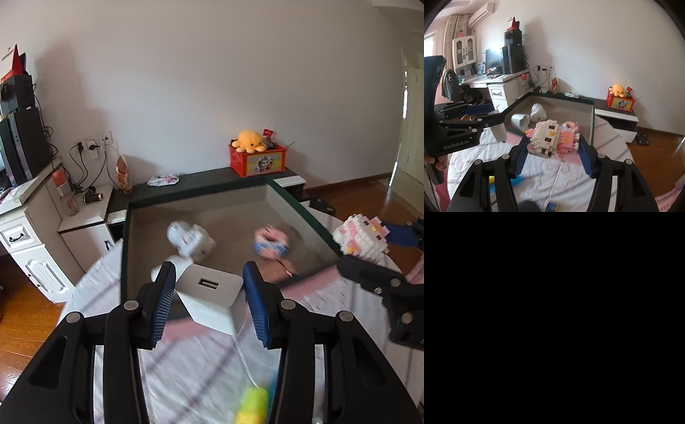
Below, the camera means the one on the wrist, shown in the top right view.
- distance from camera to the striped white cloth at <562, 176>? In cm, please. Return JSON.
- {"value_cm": 18.3}
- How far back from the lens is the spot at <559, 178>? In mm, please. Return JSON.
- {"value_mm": 180}
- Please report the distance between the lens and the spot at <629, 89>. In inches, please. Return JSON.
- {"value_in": 38.2}
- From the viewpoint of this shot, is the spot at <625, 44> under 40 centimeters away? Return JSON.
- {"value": false}
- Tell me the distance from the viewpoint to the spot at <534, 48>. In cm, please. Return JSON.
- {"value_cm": 115.0}
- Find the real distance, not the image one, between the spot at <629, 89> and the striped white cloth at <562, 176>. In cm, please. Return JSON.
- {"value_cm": 130.3}
